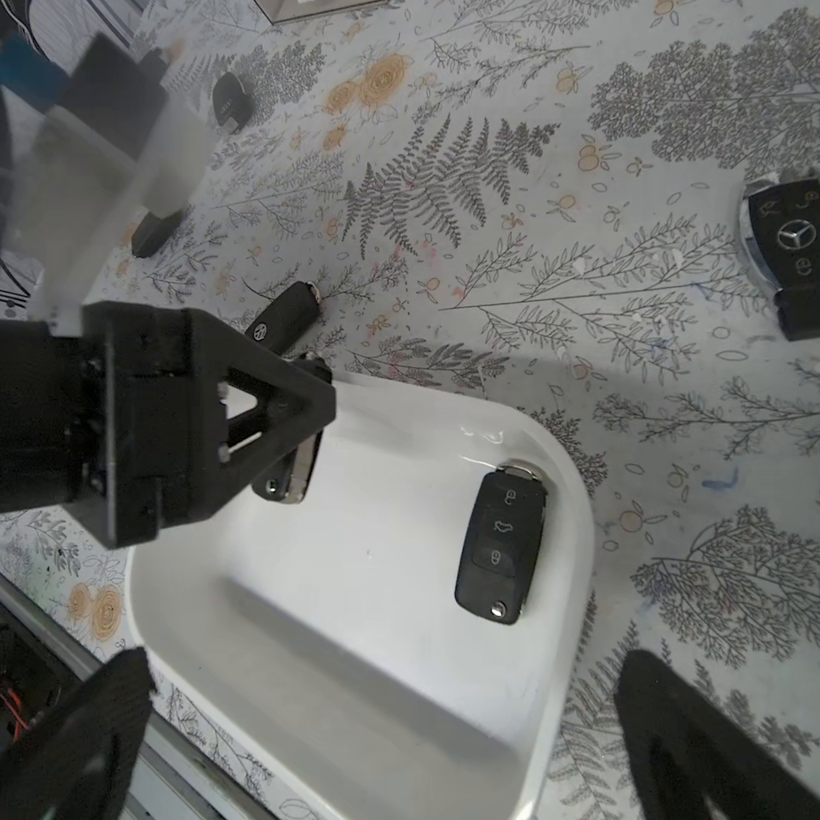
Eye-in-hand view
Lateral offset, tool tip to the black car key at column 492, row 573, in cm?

About 5.0 centimeters right.

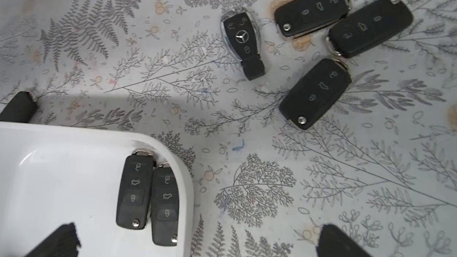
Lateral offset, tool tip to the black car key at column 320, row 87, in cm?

About 10.9 centimeters right.

